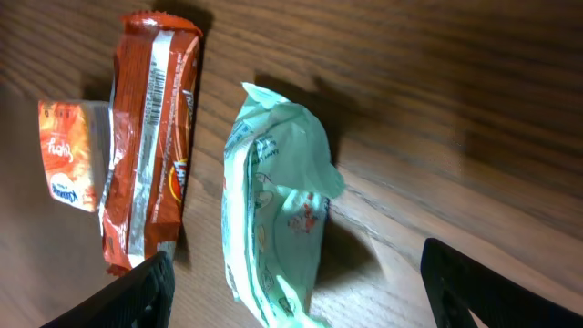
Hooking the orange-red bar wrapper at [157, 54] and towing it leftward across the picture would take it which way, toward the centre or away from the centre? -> Away from the centre
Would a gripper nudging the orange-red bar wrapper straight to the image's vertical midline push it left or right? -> Right
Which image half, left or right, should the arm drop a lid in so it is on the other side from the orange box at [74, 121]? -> Right
